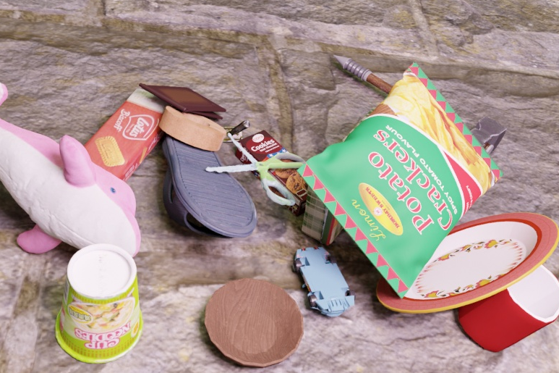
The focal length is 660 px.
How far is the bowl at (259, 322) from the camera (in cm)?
77.8
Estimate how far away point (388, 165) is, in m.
0.79
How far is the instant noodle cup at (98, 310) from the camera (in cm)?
72.3
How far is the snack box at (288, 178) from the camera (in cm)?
97.1
